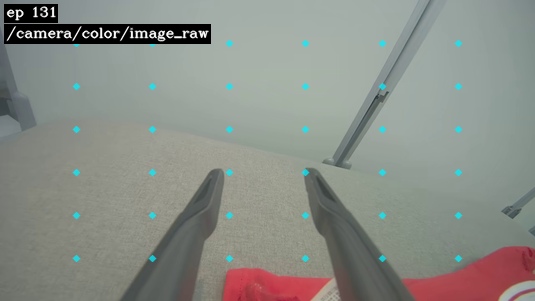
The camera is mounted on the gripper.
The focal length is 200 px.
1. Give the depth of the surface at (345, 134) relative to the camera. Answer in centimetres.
Maybe 68.4 cm.
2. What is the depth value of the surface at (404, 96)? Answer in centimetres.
Roughly 62.9 cm from the viewpoint.
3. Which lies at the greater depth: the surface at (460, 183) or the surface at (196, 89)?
That's the surface at (460, 183).
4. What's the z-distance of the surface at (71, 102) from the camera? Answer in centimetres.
About 54.2 cm from the camera.
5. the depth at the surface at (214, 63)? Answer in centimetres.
52.7 cm.
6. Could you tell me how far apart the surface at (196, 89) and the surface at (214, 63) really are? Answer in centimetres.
Looks like 8.5 cm.
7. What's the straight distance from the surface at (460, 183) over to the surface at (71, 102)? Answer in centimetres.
approx 143.0 cm
